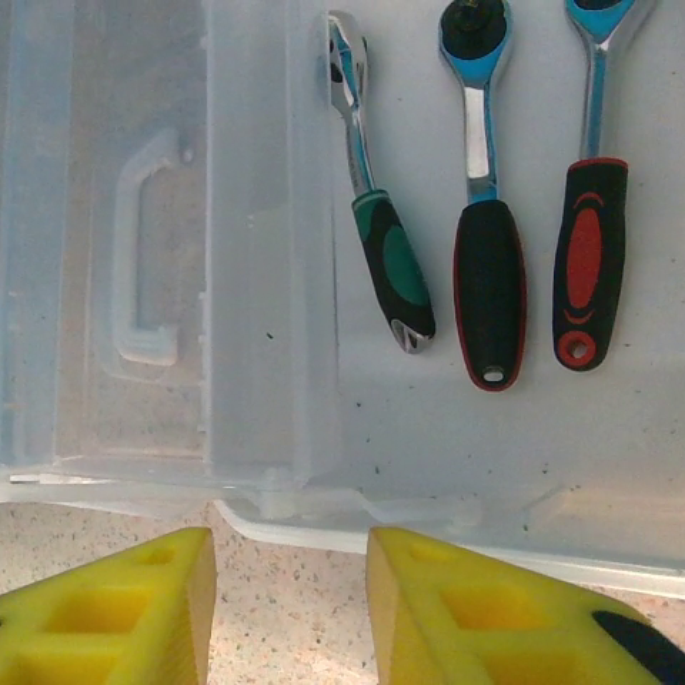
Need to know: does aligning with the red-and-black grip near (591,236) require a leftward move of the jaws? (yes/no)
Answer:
No.
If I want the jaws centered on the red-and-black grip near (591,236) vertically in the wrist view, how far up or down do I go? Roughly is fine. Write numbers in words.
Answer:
Up three centimetres.
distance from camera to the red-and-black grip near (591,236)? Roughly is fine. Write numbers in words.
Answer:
Seventeen centimetres.
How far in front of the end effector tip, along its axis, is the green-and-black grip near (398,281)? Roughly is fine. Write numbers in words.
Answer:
Thirteen centimetres.
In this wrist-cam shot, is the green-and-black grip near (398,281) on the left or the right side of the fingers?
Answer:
Right.
